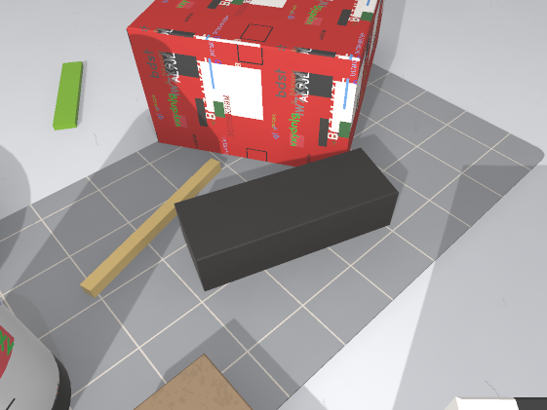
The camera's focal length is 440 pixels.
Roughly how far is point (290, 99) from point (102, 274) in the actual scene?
157 mm.
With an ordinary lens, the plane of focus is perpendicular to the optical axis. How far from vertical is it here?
47 degrees.
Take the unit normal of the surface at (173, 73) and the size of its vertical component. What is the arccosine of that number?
90 degrees.
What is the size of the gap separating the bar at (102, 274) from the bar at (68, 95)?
124 mm.
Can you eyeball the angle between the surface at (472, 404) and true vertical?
89 degrees.
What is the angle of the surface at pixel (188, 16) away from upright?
90 degrees.
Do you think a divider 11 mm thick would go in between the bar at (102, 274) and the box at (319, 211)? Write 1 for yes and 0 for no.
1
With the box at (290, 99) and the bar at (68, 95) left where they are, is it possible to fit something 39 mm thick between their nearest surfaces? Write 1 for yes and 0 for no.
1
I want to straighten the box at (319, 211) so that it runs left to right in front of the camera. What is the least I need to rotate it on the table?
23 degrees.
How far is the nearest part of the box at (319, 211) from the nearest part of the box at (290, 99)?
8 mm.
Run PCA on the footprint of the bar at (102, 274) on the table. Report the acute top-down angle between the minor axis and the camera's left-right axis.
32 degrees.
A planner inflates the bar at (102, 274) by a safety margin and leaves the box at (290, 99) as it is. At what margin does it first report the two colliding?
14 mm.
